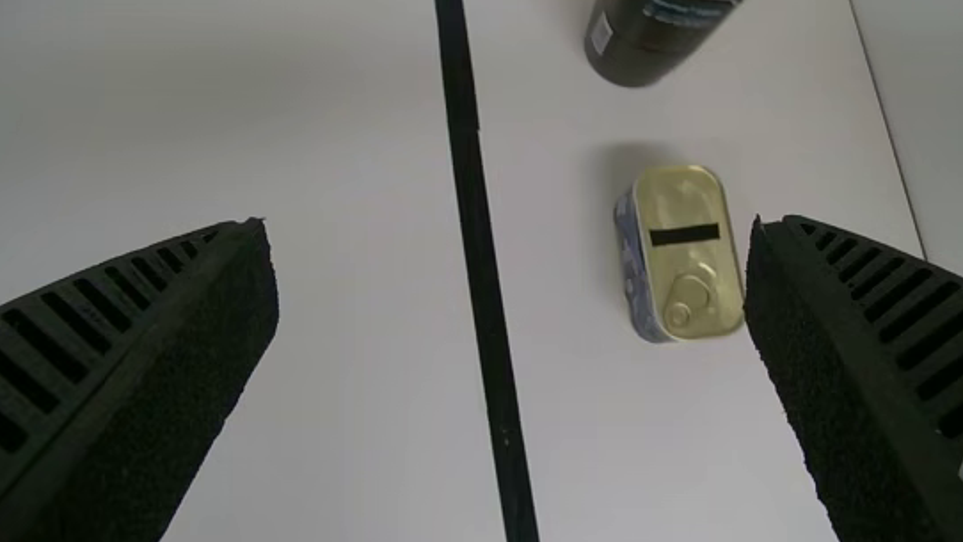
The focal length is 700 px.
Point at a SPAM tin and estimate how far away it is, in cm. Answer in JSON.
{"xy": [672, 219], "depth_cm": 40.0}
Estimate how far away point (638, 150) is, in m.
0.458
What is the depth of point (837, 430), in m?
0.081
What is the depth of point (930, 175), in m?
0.483
